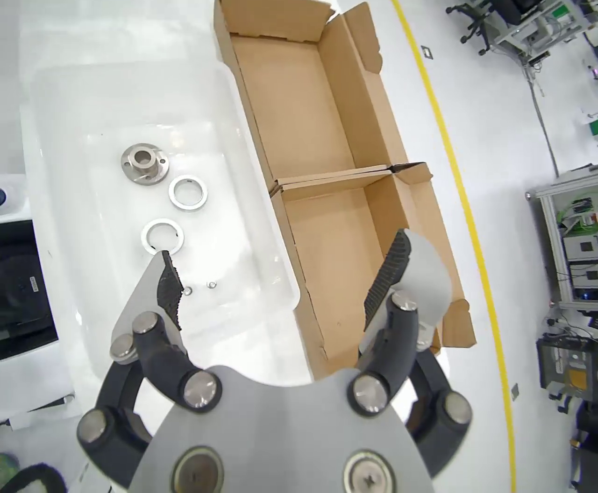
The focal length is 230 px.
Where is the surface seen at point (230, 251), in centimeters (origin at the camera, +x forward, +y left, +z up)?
(32.6, 8.4, -1.9)

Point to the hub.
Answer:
(142, 164)

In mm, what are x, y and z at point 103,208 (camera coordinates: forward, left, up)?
(276, 229, 38)

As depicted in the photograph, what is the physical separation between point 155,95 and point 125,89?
3.7 centimetres

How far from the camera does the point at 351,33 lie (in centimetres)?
44.2

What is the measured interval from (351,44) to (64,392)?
3.148 ft

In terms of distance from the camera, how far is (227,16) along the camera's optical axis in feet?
1.125

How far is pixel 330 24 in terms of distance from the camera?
0.411m

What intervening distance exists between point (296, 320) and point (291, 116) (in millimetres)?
345

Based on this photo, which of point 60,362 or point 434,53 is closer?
point 60,362

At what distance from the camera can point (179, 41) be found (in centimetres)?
33.8

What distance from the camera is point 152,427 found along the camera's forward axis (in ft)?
0.865

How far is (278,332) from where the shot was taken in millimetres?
337

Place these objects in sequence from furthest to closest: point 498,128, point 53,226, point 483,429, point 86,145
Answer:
point 498,128 → point 483,429 → point 86,145 → point 53,226

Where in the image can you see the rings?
(162, 235)

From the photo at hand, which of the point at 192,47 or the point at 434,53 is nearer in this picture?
the point at 192,47

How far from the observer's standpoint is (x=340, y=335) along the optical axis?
14.57 inches

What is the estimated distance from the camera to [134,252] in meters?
0.282

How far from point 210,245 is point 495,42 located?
381.0cm
